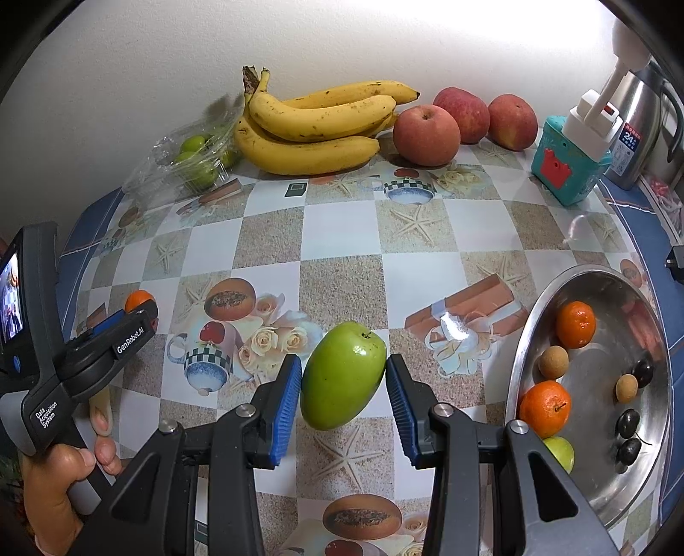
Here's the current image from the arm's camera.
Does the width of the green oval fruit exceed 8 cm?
no
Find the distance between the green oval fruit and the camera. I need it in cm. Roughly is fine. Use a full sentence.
The z-distance from the camera to the green oval fruit is 11 cm.
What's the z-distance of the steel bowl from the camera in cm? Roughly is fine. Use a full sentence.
The range from the camera to the steel bowl is 13 cm.
